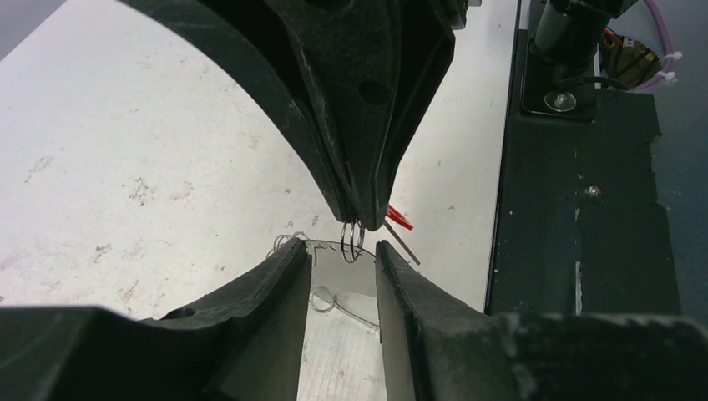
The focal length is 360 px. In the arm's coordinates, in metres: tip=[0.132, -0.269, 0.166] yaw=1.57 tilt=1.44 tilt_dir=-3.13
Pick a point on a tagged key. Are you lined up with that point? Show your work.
Tagged key: at (398, 219)
Where the gripper would land if lowered vertically: (339, 245)
Offset right in the picture ≈ 0.032 m
Offset up in the picture ≈ 0.093 m
Picture right, in the arm's axes = (cos(yaw), sin(yaw)) = (cos(1.57), sin(1.57)) = (0.001, 1.000)
Picture up, in the arm's axes = (-sin(yaw), cos(yaw)) = (-1.000, 0.001)
Move = offset right × picture right + offset up × picture up = 0.032 × (0.001, 1.000) + 0.093 × (-1.000, 0.001) = (-0.093, 0.032) m
Goal = tip + move = (0.132, -0.269) + (-0.093, 0.032) = (0.039, -0.237) m
Distance to move = √((-0.093)² + 0.032²) = 0.098 m
Lined up (within 0.02 m)? 0.098 ≥ 0.02, so no
